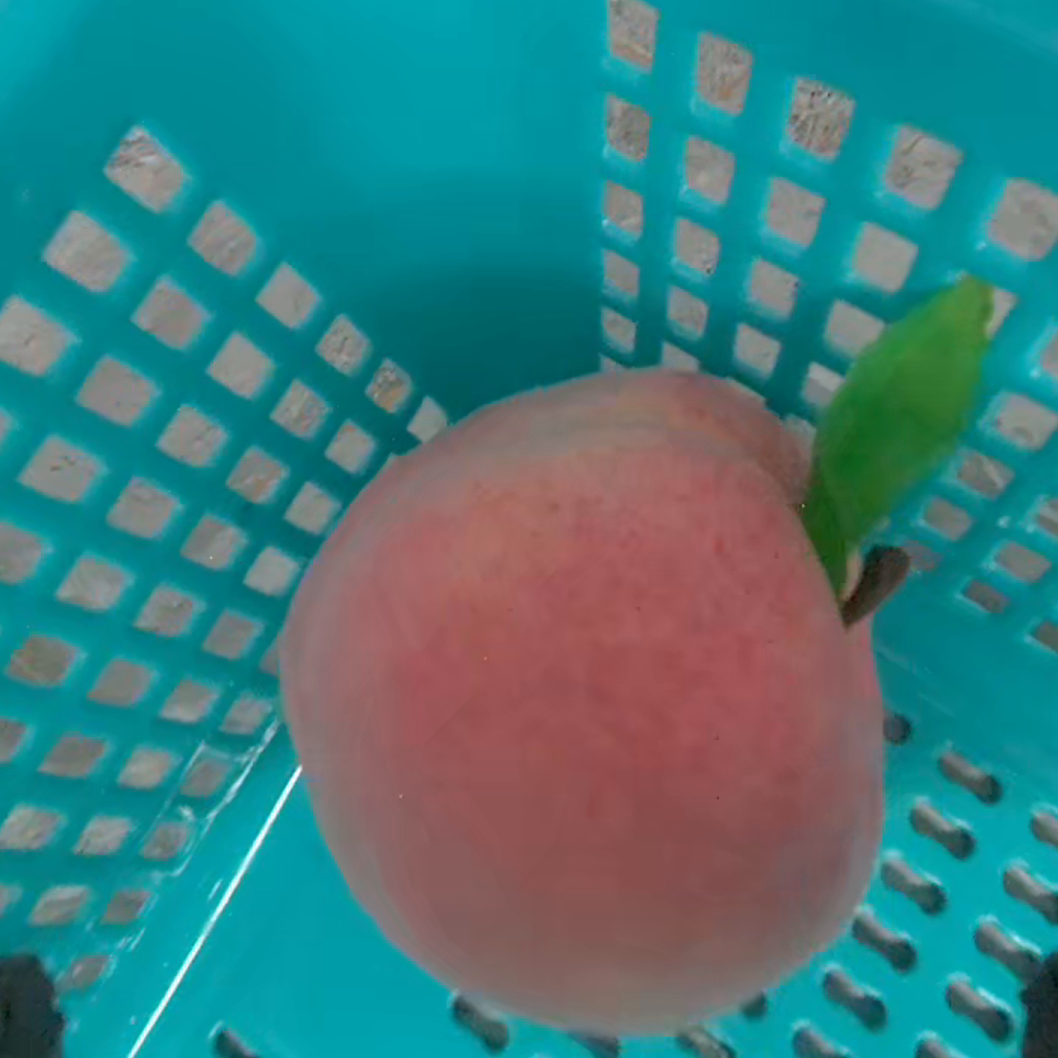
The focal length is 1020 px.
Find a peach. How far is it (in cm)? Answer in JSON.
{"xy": [583, 684], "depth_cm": 9.9}
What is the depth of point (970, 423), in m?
0.12
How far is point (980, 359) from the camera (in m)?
0.11
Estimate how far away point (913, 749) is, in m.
0.16
